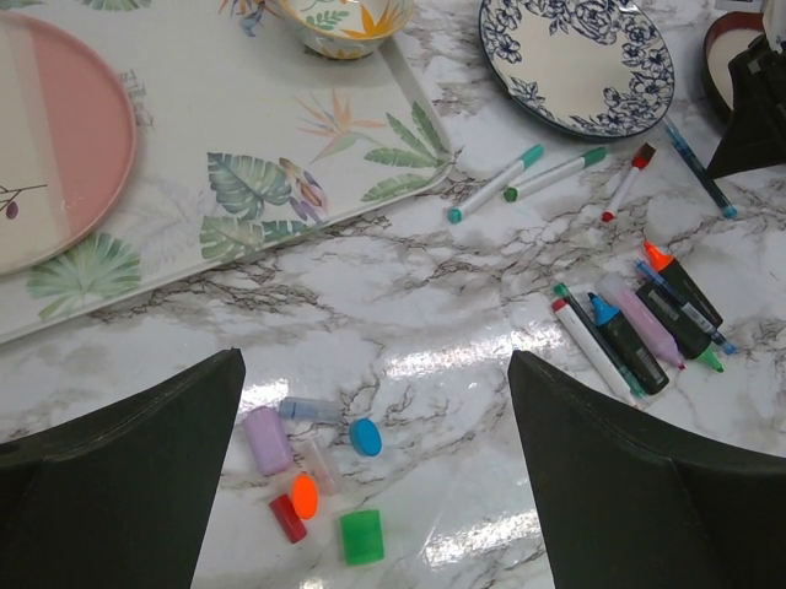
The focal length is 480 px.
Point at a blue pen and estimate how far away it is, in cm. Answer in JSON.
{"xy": [645, 269], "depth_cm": 43.0}
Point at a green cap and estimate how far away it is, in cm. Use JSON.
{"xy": [361, 527], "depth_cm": 31.7}
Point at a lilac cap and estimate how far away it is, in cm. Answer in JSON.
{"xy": [272, 448], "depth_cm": 31.4}
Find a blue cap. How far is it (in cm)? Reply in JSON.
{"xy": [364, 435], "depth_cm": 31.7}
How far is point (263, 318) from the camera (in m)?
0.355
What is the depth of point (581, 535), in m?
0.094
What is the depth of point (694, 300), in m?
0.429
